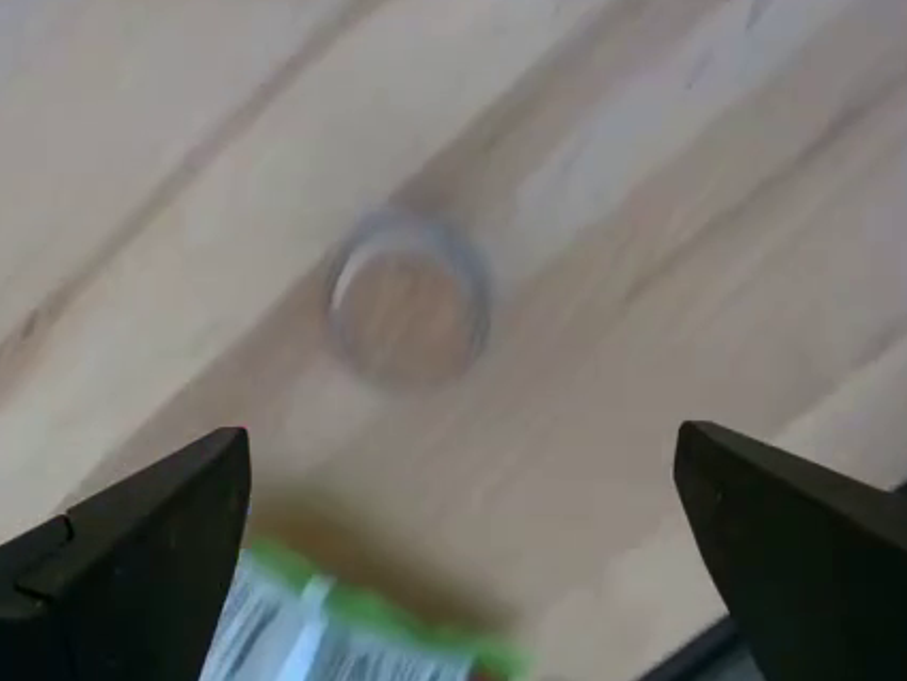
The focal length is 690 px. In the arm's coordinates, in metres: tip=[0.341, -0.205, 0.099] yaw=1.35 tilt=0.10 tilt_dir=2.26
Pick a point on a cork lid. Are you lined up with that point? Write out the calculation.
Cork lid: at (406, 327)
Spot straight below the gripper: (409, 297)
Offset right in the picture ~ -0.001 m
Offset up in the picture ~ -0.009 m
Picture right, in the arm's axes = (cos(yaw), sin(yaw)) = (cos(1.35), sin(1.35)) = (0.219, 0.976)
Picture up, in the arm's axes = (-sin(yaw), cos(yaw)) = (-0.976, 0.219)
Move = offset right * picture right + offset up * picture up = -0.001 * (0.219, 0.976) + (-0.009) * (-0.976, 0.219) = (0.009, -0.003) m
Target = tip + move = (0.341, -0.205) + (0.009, -0.003) = (0.350, -0.208) m
Length of the move = sqrt(0.009**2 + (-0.003)**2) = 0.009 m
Lined up (within 0.02 m)? 0.009 < 0.02, so yes
